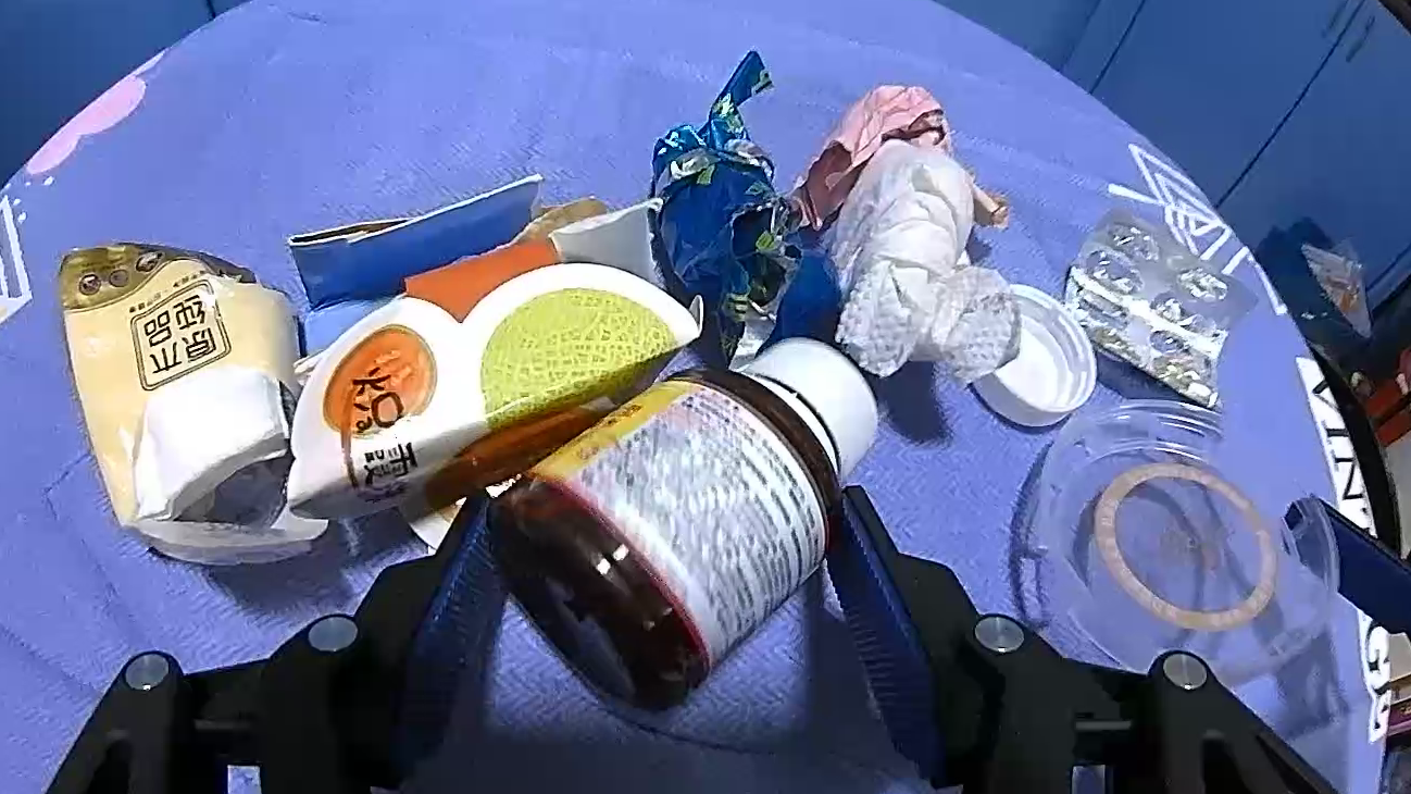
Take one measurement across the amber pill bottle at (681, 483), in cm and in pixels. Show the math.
True size ≈ 4.0 cm
Endpoints: (613, 411), (790, 597)
Size in pixels = √((790 - 613)² + (597 - 411)²) = 257 px
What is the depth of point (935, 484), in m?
0.148
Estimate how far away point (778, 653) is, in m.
0.124
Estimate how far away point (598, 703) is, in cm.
11.6
